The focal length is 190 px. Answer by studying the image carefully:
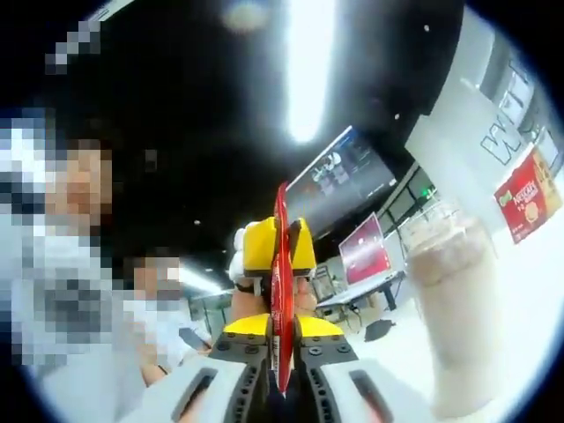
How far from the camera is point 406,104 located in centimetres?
169.0

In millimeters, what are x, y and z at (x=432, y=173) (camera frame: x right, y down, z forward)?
(2198, -806, 2012)

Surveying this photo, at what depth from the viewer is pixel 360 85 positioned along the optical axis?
1.474 meters

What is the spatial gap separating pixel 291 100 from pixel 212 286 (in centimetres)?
451.2

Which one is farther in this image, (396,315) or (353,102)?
(353,102)

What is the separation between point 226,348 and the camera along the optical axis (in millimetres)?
67

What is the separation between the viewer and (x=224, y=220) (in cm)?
305.9

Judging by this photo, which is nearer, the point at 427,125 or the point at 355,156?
the point at 355,156

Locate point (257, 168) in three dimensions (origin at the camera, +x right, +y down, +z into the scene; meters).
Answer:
(-0.327, -0.768, 2.333)

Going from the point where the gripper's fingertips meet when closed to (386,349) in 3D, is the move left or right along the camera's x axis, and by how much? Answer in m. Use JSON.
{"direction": "right", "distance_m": 0.183}

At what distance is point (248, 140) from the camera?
1.916m

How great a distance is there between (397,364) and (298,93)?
5.990 feet

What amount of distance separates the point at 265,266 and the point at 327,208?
74.7 cm

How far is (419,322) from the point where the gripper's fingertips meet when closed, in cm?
36.9

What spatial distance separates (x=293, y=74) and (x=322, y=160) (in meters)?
1.045

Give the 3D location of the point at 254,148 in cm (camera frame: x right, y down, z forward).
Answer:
(-33.6, -93.0, 203.5)

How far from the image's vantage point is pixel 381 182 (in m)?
0.638

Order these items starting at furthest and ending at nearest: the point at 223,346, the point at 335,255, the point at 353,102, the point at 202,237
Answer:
the point at 335,255
the point at 202,237
the point at 353,102
the point at 223,346

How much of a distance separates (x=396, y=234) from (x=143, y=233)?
17.703ft

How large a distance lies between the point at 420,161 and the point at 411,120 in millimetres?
659

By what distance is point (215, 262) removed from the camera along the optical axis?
4.234m

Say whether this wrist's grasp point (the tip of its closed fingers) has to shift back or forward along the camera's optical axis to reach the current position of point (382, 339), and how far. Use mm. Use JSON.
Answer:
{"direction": "forward", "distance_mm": 192}

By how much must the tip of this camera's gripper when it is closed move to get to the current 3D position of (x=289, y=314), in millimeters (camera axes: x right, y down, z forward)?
(-7, -2, -21)

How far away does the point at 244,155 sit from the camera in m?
2.087

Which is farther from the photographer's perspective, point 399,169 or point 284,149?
point 399,169

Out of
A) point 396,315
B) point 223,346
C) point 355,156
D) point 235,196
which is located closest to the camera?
point 223,346

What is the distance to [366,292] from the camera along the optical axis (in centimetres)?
52.3
